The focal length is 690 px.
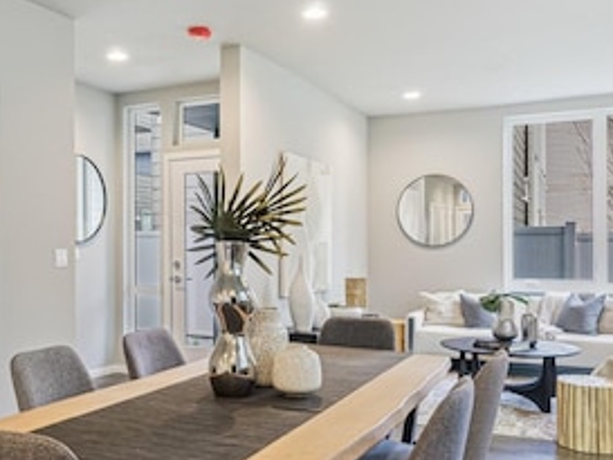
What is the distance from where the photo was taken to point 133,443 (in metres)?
1.69

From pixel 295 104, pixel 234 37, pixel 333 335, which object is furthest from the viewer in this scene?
pixel 295 104

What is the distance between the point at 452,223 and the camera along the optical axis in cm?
808

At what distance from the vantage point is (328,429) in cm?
186

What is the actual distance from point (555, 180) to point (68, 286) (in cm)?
562

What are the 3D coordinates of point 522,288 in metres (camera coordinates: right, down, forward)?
(2.20, 0.63, 7.78)

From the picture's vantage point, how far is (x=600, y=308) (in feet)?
22.3

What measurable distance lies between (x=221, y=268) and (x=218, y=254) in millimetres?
46

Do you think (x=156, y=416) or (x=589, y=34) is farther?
(x=589, y=34)

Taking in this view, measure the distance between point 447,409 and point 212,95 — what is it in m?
5.11

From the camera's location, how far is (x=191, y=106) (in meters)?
6.50

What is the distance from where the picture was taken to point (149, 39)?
4880 mm

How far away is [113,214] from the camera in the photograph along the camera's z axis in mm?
6607

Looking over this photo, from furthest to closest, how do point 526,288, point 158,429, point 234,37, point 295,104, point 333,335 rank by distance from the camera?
point 526,288, point 295,104, point 234,37, point 333,335, point 158,429

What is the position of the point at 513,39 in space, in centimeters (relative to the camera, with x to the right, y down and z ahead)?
(144, -137, 538)

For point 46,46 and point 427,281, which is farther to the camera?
point 427,281

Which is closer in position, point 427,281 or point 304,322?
point 304,322

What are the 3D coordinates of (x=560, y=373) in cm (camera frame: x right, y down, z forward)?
(217, 128, 653)

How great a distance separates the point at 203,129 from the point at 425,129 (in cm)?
281

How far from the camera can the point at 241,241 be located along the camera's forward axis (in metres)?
2.34

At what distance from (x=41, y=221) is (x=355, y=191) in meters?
4.52

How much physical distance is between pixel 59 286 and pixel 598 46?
433 cm

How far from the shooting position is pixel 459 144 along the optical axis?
8078mm
